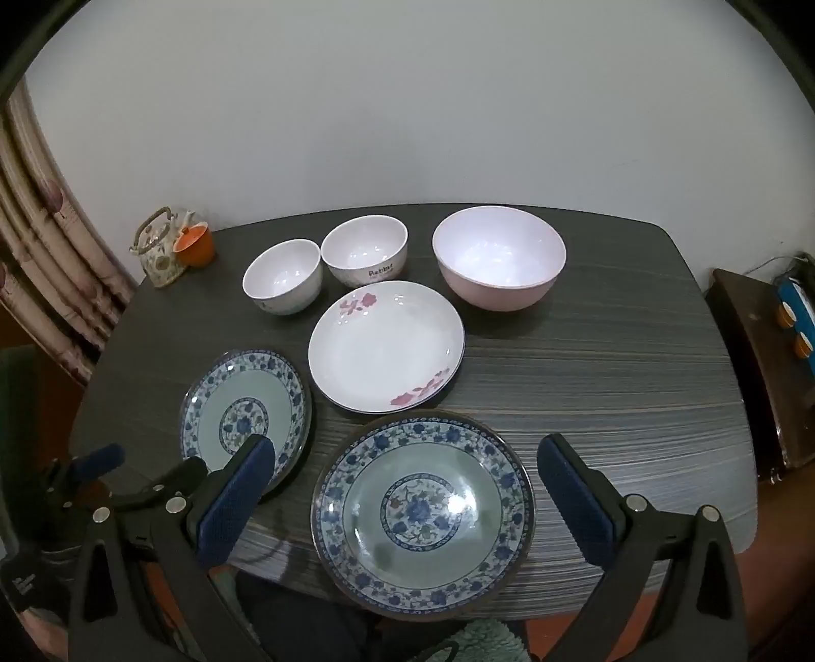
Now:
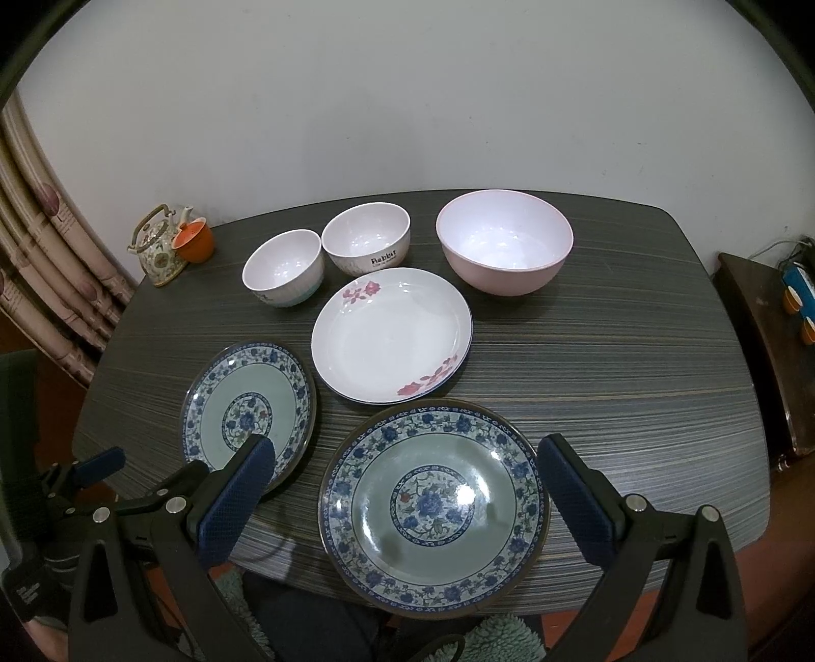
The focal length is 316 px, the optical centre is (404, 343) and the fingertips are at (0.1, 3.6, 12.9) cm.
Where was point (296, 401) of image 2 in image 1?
[292, 408]
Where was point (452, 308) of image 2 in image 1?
[445, 322]
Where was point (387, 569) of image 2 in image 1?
[376, 572]
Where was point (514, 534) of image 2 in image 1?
[499, 541]
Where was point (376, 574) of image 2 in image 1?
[365, 577]
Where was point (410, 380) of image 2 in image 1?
[403, 390]
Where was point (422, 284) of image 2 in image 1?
[417, 298]
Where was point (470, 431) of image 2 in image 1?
[459, 441]
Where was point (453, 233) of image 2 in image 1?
[448, 249]
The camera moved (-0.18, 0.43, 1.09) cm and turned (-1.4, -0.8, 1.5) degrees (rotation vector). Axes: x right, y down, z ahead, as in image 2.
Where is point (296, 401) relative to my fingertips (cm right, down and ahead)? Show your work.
Same point in image 1: (292, 408)
Lens distortion: small
With the camera's turn undone = (292, 408) rotated by (1.4, 0.8, -1.5) degrees = (299, 403)
Parallax in x = 299 - 296 = 3 px, too small to triangulate
Depth by eye ≈ 30.4 cm
Right of the camera ≈ -11.0 cm
Down from the camera ≈ 5.9 cm
From the fingertips = (right, down, depth) - fingertips = (-11.0, 5.9, 30.4) - (0.1, 3.6, 12.9) = (-11.1, 2.3, 17.5) cm
Would the fingertips close on that exact spot? no
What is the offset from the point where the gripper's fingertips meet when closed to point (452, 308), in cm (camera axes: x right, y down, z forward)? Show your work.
Same point in image 1: (445, 322)
Lens distortion: small
With the camera's turn undone = (445, 322) rotated by (1.4, 0.8, -1.5) degrees = (449, 313)
Parallax in y = 313 - 308 = 5 px, too small to triangulate
Depth by eye ≈ 32.4 cm
Right of the camera = (x - centre x) × depth / focal length = (452 - 404) × 32.4 / 316 = 4.9 cm
Down from the camera = (y - centre y) × depth / focal length = (308 - 343) × 32.4 / 316 = -3.6 cm
From the fingertips = (right, down, depth) - fingertips = (4.9, -3.6, 32.4) - (0.1, 3.6, 12.9) = (4.8, -7.2, 19.5) cm
Would the fingertips close on that exact spot? no
